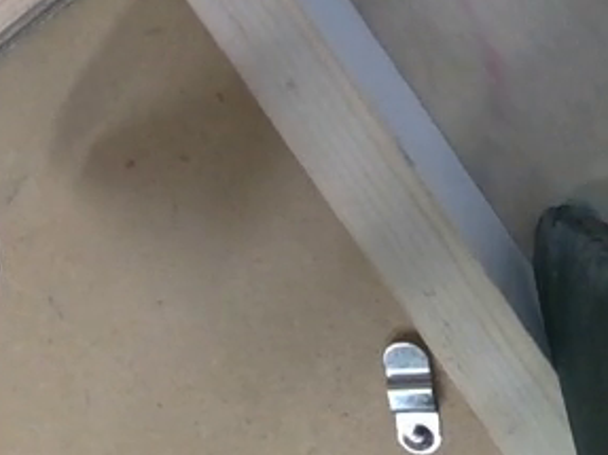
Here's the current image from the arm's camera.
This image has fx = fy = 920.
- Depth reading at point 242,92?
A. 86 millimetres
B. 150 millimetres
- B
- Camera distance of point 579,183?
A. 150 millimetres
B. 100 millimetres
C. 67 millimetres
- A
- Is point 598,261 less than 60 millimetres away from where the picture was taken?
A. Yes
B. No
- B
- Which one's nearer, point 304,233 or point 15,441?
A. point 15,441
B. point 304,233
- B
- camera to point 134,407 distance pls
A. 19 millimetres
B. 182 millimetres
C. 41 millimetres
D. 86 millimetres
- B
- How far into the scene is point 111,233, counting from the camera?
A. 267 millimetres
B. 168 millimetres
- B
